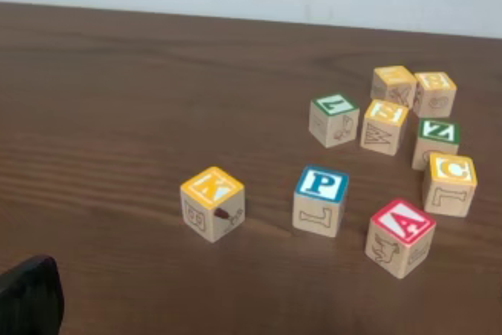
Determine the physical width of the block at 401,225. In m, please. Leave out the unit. 0.040
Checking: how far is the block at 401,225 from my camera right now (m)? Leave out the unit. 0.294
